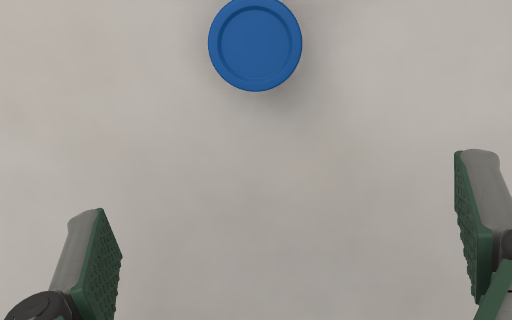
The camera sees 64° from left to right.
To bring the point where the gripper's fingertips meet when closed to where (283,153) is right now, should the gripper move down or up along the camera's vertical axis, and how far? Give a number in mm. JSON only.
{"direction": "up", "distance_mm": 24}

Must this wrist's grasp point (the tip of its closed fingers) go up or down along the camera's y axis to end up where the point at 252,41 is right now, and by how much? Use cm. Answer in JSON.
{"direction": "up", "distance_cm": 7.9}

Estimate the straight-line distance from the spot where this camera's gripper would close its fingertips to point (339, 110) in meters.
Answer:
0.147

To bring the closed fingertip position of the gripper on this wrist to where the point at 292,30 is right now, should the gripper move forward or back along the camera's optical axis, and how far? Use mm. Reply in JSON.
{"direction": "forward", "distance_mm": 49}

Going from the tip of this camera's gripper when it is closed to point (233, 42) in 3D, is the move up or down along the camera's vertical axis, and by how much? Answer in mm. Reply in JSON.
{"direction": "up", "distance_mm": 79}

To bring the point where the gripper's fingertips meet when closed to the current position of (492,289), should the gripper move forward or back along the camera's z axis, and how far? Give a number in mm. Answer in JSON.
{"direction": "back", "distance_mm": 69}

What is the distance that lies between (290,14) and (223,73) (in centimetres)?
4.5

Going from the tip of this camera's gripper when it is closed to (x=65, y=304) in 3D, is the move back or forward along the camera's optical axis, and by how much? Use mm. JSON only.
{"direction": "back", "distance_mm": 44}

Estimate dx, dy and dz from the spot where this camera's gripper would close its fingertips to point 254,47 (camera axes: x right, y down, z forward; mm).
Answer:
(-8, -77, 55)

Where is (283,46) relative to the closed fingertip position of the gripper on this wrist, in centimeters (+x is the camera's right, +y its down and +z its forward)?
(0.7, -7.7, 5.4)

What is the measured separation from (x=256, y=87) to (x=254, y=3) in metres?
0.042

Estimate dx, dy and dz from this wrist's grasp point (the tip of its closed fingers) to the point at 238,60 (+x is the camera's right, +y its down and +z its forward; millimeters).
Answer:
(-17, -71, 58)

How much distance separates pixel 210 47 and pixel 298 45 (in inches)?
1.76

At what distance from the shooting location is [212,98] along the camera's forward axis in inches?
11.20

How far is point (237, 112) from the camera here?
288 millimetres

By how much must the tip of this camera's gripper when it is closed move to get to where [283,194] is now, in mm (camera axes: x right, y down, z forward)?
(13, 7, 158)

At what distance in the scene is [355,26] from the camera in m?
0.261

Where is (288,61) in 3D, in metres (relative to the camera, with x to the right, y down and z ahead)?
(0.017, -0.051, 0.213)

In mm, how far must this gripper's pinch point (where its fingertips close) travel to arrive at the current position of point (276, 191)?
157

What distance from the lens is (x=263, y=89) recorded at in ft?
0.720
